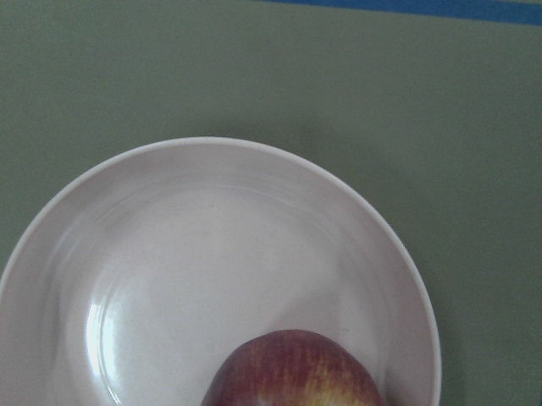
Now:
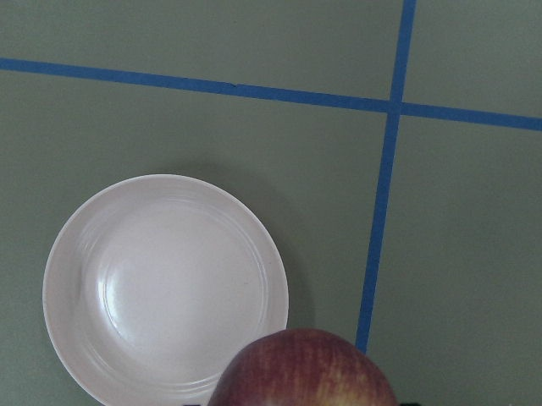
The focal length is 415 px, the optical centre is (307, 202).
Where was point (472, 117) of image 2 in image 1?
out of view
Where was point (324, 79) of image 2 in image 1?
out of view
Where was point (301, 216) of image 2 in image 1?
[440, 208]
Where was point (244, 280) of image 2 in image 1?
[345, 317]
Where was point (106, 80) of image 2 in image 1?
out of view
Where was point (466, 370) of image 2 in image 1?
out of view
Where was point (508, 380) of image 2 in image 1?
out of view
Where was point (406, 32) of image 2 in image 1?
out of view
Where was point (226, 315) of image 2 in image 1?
hidden
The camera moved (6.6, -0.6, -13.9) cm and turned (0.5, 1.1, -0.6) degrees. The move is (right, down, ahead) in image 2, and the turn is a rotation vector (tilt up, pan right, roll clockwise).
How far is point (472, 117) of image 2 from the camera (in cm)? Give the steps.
Match in image 1: out of view, so can't triangulate
Depth by eye: about 33.4 cm
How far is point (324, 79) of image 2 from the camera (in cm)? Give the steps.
Match in image 1: out of view, so can't triangulate
Depth by eye: about 34.0 cm
